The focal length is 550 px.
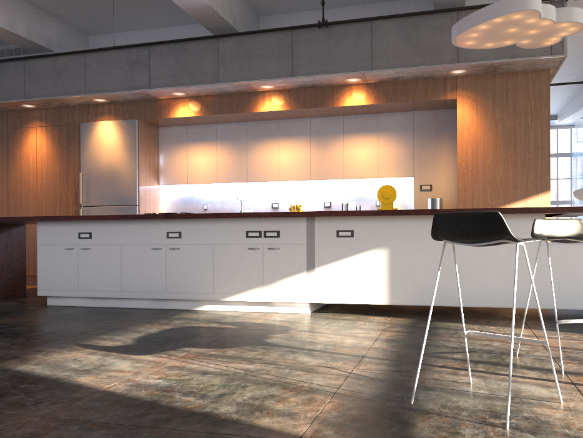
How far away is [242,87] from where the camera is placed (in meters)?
7.42

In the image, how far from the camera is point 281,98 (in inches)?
297

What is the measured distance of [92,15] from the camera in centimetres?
826

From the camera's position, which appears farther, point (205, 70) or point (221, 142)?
point (221, 142)

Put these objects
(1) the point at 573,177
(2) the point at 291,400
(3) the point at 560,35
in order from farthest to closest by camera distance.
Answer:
(1) the point at 573,177
(3) the point at 560,35
(2) the point at 291,400

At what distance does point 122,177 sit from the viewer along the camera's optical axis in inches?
321

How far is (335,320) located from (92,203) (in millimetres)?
4979

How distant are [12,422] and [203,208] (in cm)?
656

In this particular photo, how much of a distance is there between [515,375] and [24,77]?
7.86m

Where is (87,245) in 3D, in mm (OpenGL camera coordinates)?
(-2139, -284, -5879)

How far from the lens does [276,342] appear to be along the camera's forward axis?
12.5 ft

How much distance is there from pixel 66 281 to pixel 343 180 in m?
3.99

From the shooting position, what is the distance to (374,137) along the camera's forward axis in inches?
303

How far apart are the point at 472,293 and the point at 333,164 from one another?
3568 millimetres

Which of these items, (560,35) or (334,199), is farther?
(334,199)

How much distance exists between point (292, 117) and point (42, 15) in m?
3.84

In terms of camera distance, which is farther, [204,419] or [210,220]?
[210,220]

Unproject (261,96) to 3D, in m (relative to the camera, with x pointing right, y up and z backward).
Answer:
(-0.40, 1.67, -7.62)

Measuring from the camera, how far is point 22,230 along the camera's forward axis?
23.9 feet

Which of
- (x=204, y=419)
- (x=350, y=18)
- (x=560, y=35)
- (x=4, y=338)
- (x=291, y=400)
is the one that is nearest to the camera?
(x=204, y=419)

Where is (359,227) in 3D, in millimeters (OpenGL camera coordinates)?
(622, -75, -5055)

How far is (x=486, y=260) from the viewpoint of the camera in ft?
15.5

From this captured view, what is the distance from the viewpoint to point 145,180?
27.2 feet
